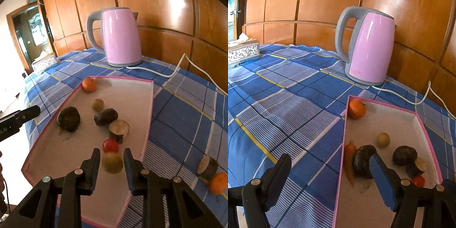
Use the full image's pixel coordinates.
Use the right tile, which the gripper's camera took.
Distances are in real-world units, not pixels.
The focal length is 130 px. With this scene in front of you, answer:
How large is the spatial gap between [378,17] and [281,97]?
34.7 cm

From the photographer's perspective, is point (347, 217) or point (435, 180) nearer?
point (347, 217)

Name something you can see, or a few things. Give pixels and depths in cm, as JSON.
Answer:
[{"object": "tissue box", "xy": [240, 51], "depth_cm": 38.2}, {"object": "carrot", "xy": [349, 163], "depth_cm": 18.1}]

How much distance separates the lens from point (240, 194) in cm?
5.1

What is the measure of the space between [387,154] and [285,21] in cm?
90.3

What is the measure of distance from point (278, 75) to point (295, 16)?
514 mm

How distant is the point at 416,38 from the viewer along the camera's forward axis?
40.8 cm

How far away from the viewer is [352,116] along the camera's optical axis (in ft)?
0.876

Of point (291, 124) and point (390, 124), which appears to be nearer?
point (291, 124)

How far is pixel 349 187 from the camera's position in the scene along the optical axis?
0.547 feet

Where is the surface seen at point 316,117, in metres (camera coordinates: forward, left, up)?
(0.265, 0.052, -0.007)

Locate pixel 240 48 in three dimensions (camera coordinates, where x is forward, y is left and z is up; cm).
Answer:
(37.5, 41.0, 28.2)

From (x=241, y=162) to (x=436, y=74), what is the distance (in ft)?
2.259

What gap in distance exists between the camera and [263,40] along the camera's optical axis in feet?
2.649

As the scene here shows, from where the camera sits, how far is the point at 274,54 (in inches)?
21.18

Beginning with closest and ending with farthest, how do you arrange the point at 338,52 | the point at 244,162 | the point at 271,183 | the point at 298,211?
the point at 271,183 < the point at 298,211 < the point at 244,162 < the point at 338,52

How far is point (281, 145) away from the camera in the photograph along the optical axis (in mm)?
195

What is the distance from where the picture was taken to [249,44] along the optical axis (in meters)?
0.397
